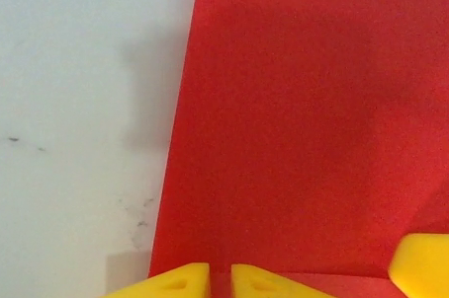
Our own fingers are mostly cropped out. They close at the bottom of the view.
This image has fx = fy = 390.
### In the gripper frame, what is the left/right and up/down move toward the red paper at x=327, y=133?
right: 0.030 m; up: 0.025 m

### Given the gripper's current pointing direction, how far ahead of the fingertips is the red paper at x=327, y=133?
0.034 m

